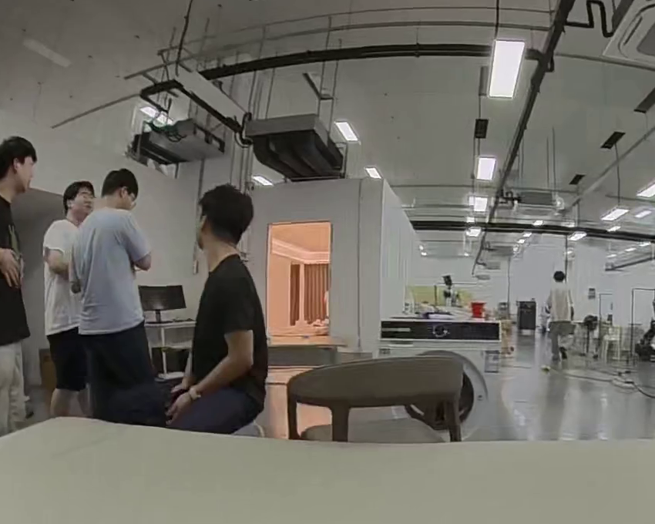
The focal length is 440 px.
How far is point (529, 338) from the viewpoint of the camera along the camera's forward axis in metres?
6.78

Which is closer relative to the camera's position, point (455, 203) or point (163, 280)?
point (163, 280)

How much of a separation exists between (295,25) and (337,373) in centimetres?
630.1

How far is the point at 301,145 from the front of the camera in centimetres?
634.7

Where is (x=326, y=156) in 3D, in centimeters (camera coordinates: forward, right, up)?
(685.4, -7.4, 164.4)

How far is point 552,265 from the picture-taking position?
720.5cm

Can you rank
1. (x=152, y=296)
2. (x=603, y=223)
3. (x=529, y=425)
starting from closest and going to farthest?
(x=529, y=425)
(x=152, y=296)
(x=603, y=223)

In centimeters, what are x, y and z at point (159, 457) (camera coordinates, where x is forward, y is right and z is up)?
(90.9, -40.9, -40.8)

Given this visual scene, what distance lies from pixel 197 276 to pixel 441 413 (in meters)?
6.35

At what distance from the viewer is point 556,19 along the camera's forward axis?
337.8 cm

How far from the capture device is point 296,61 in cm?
493.4

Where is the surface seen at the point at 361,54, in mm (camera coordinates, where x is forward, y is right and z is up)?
(4760, 242, 2369)

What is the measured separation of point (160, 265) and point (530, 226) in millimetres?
6233

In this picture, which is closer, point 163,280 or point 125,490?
point 125,490

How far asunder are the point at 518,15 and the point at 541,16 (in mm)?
286

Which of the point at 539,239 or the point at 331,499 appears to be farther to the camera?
the point at 539,239

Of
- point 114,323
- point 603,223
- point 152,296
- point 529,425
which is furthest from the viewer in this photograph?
point 603,223

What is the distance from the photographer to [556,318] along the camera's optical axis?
6.56 metres

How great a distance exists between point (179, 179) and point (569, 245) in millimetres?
6807

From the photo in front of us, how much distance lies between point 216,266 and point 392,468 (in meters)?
1.22

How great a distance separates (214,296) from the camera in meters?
1.69

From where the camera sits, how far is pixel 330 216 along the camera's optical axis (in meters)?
7.40

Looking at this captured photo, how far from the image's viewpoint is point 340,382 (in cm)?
120.6
